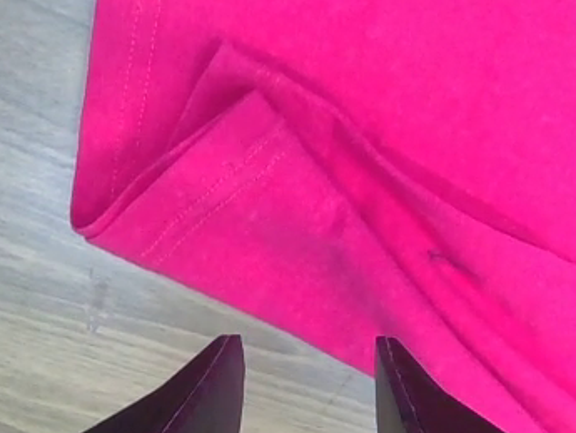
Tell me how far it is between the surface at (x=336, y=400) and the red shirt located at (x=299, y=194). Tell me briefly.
~3.7 inches
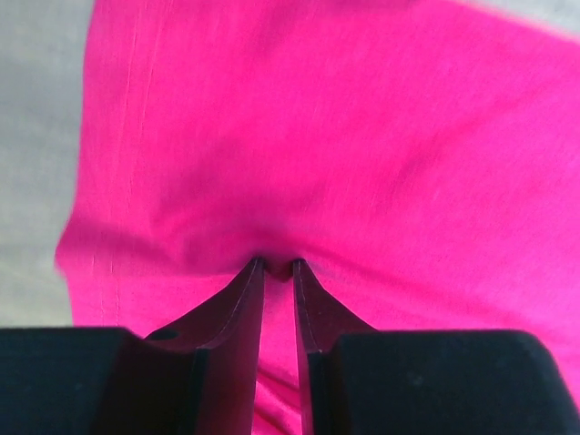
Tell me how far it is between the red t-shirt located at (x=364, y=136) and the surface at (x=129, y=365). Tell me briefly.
~4.4 inches
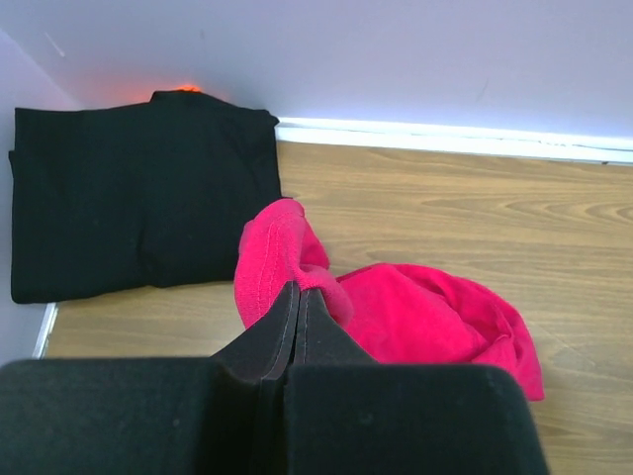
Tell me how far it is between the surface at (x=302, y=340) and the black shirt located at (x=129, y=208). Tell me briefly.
~15.0 inches
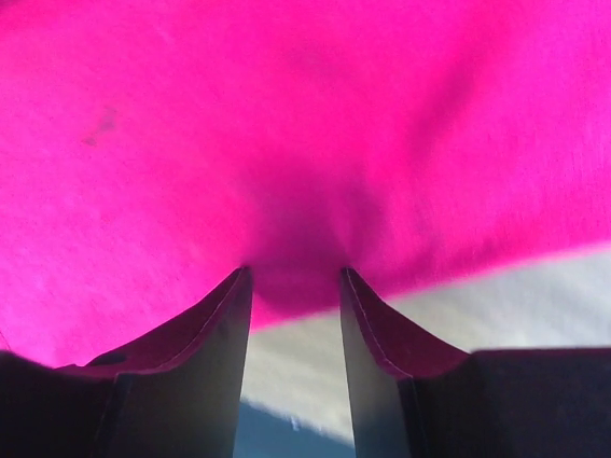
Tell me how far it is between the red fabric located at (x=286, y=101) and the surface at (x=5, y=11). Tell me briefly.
~3.0 inches
